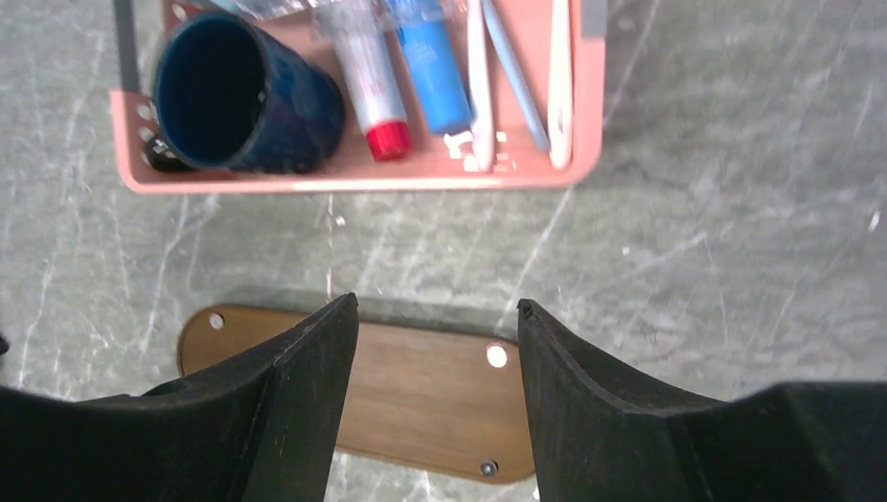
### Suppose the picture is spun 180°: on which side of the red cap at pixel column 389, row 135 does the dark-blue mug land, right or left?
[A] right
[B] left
A

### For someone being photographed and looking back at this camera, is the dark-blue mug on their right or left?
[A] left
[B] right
B

